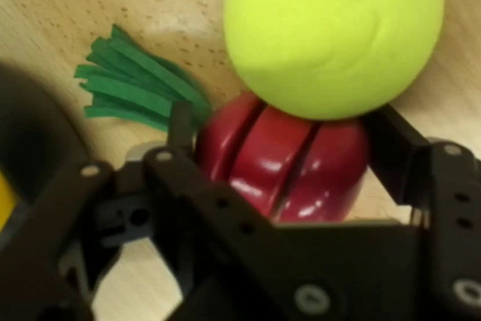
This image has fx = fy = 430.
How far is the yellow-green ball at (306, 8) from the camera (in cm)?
11.7
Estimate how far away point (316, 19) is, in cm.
11.3
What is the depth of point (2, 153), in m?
0.168
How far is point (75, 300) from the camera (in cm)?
7.2
